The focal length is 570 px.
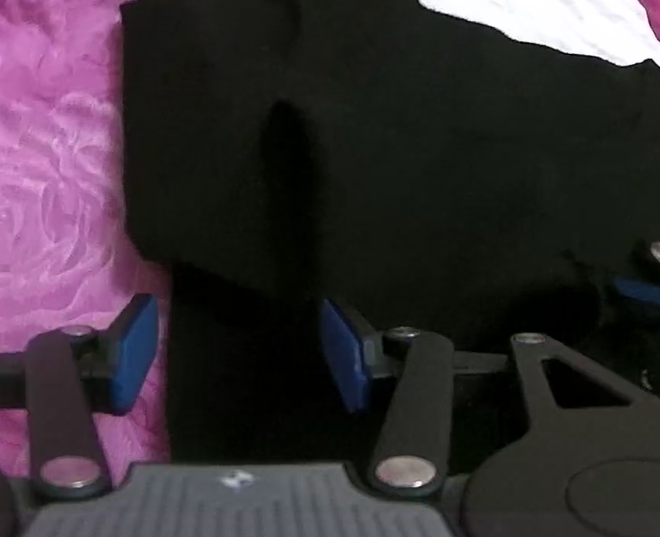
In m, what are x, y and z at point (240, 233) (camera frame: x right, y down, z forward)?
(-0.033, -0.013, 0.208)

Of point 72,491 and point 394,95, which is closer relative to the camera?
point 72,491

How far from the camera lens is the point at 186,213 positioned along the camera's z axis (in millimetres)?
206

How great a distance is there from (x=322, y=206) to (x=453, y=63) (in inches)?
6.98

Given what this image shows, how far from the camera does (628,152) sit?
338 mm

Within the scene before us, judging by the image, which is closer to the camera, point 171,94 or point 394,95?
point 171,94

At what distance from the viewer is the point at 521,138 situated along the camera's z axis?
0.31m

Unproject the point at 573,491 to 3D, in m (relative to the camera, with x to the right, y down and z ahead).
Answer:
(0.030, 0.027, 0.061)

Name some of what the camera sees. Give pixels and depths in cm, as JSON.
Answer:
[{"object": "soft black garment", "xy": [423, 156], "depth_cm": 24.6}]

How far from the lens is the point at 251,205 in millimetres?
214

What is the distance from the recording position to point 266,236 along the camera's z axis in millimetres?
209

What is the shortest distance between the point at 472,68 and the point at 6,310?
0.29 metres

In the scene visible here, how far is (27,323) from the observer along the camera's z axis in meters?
0.18

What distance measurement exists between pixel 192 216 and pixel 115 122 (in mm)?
72

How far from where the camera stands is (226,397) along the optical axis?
0.612 ft

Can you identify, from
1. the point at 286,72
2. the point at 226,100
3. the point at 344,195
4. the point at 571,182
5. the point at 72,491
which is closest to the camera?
the point at 72,491

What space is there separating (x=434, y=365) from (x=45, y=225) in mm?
171

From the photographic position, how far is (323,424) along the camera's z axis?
19.0 cm
